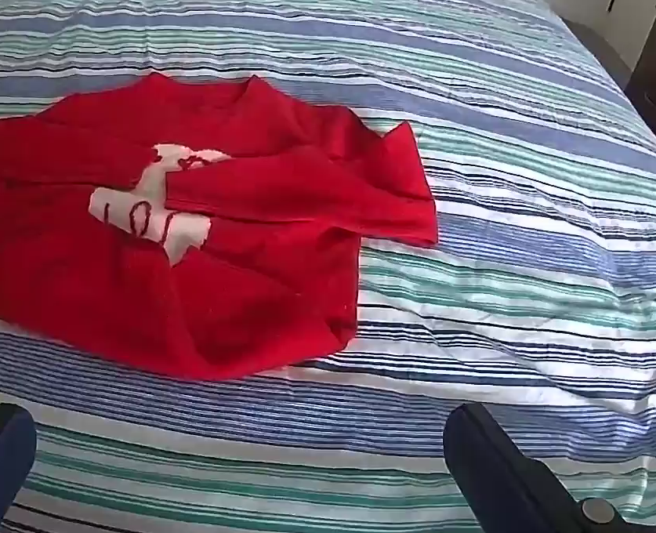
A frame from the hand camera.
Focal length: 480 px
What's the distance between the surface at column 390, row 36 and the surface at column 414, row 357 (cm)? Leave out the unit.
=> 52.9
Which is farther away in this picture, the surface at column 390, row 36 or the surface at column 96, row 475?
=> surface at column 390, row 36
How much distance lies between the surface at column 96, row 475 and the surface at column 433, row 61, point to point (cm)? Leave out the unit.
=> 63.9
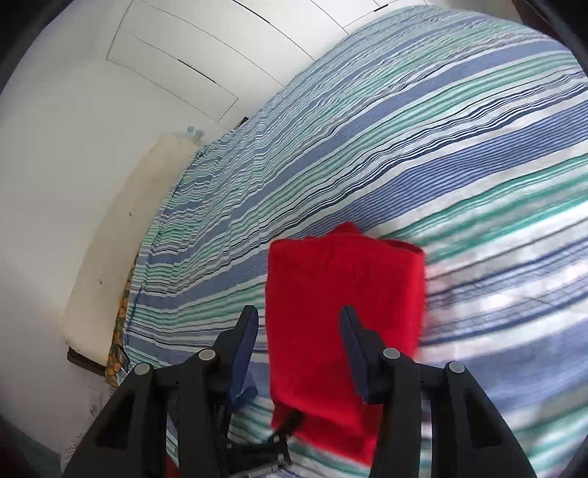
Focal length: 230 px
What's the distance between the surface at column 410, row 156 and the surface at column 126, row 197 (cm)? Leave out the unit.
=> 137.7
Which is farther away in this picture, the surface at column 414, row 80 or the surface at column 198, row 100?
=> surface at column 198, row 100
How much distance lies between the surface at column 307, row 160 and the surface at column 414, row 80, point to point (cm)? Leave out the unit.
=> 26.5
